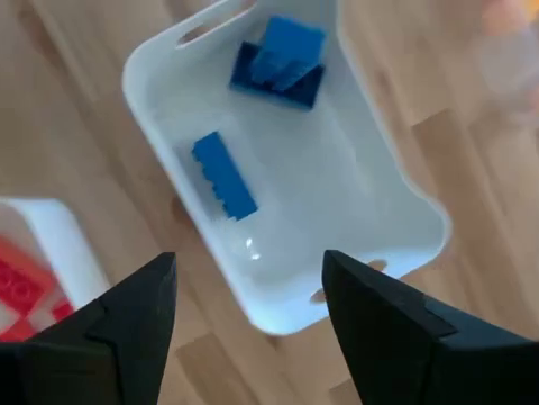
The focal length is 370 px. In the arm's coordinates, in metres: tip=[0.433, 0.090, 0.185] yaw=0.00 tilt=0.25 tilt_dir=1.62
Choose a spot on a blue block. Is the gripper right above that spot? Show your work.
Blue block: pixel (220, 172)
Spot straight below the gripper: (234, 206)
Error right in the image ≈ -0.010 m
Error up in the image ≈ 0.024 m
Image right, in the arm's axes = (cos(yaw), sin(yaw)) = (cos(0.00), sin(0.00)) = (1.000, 0.000)
Image up, in the arm's axes = (-sin(yaw), cos(yaw)) = (0.000, 1.000)
Move = error right * image right + error up * image up = -0.010 * (1.000, 0.000) + 0.024 * (0.000, 1.000) = (-0.010, 0.024) m
Goal = tip + move = (0.433, 0.090) + (-0.010, 0.024) = (0.423, 0.114) m
Length of the move = sqrt((-0.010)^2 + 0.024^2) = 0.026 m
Lined up (within 0.02 m)? 0.026 >= 0.02, so no
